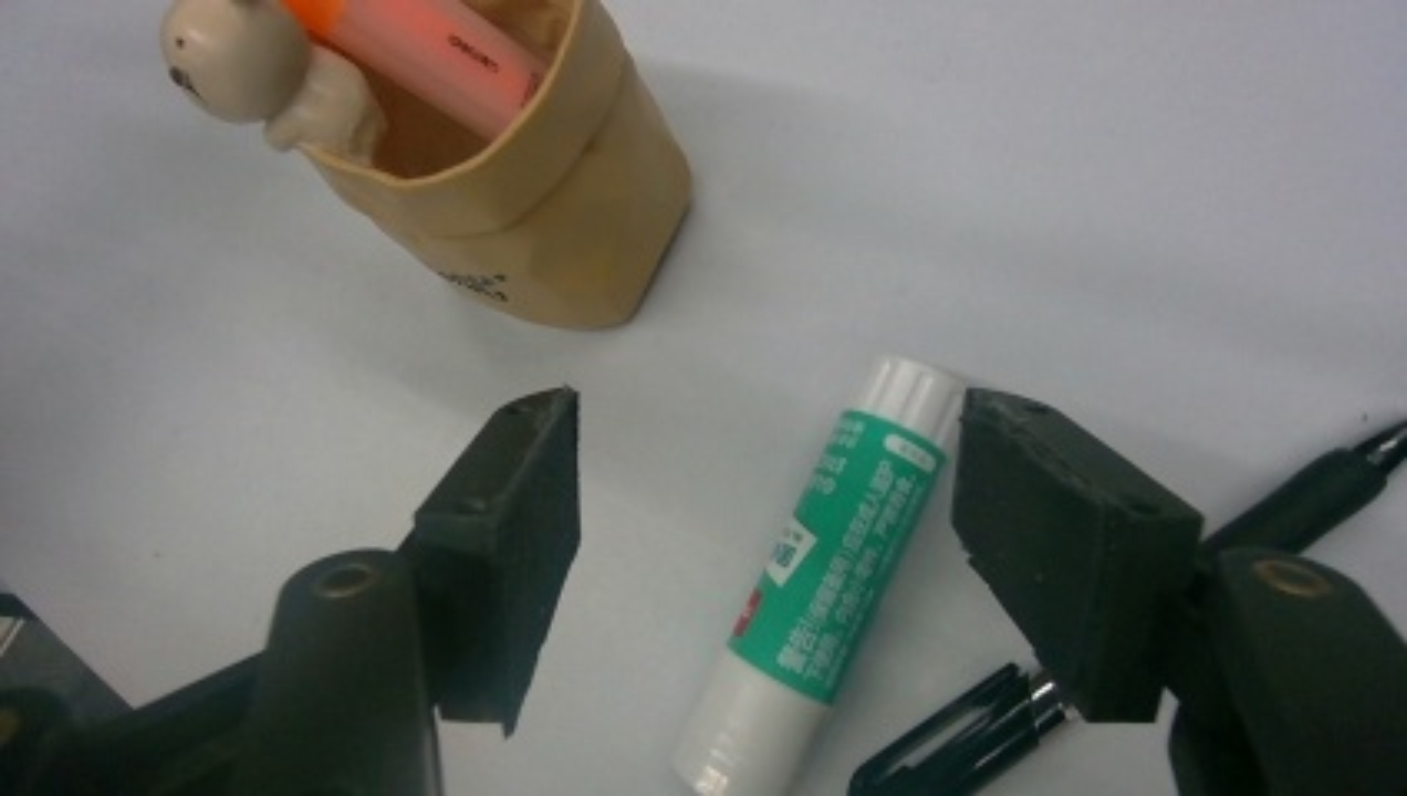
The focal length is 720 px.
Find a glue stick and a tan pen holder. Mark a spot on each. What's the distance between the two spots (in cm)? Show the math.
Glue stick: pixel (824, 595), depth ~ 14.1 cm
Tan pen holder: pixel (532, 200), depth ~ 14.9 cm
Offset across the image ~ 9.9 cm
Depth offset = 14.9 - 14.1 = 0.8 cm
Distance = sqrt(offset across the image**2 + depth offset**2) = sqrt(9.9**2 + 0.8**2) = 9.9 cm
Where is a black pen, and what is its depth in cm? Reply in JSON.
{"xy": [963, 747], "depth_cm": 14.0}
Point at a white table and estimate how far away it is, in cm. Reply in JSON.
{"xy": [1076, 200], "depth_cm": 17.6}
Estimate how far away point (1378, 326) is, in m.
0.149
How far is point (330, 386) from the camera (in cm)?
23.1
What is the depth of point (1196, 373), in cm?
15.7
